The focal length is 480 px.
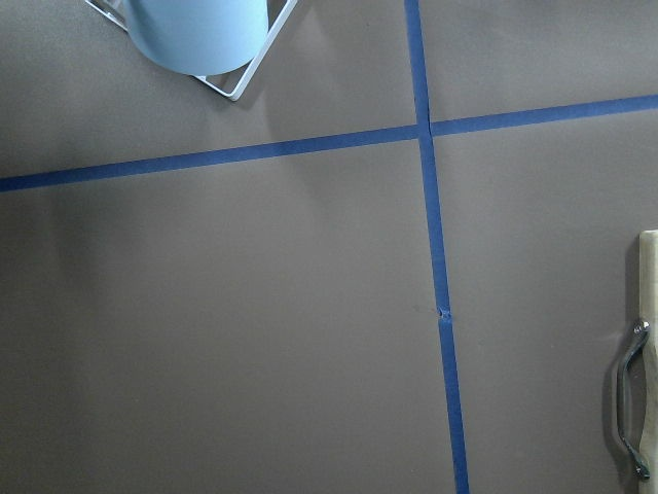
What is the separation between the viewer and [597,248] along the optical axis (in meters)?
0.342

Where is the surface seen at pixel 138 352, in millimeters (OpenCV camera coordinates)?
(-144, 77, 361)

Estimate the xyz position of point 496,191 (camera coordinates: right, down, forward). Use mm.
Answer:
(119, -41, 342)

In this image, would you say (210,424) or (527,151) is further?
(210,424)

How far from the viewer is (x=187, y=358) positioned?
36.0cm

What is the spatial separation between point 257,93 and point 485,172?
0.173 metres

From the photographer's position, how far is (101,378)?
1.192ft

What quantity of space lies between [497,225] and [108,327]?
297mm

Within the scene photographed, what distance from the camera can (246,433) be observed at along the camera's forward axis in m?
0.362

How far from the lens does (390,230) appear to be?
13.67 inches

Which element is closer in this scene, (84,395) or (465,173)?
(465,173)

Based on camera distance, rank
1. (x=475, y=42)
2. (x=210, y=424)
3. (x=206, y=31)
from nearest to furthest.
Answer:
1. (x=206, y=31)
2. (x=475, y=42)
3. (x=210, y=424)

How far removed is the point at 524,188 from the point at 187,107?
0.818ft

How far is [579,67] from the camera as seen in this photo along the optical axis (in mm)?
334

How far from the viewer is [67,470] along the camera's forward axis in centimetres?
36.9

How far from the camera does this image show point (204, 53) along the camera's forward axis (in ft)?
0.782

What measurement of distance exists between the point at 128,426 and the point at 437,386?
0.236 metres

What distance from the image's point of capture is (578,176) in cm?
33.9

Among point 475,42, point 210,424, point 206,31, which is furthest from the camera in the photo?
point 210,424

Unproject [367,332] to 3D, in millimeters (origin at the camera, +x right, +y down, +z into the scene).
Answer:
(28, 61, 353)

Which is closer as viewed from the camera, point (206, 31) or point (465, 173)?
point (206, 31)

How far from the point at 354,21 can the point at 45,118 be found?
236 millimetres

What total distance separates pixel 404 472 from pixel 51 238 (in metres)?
0.317
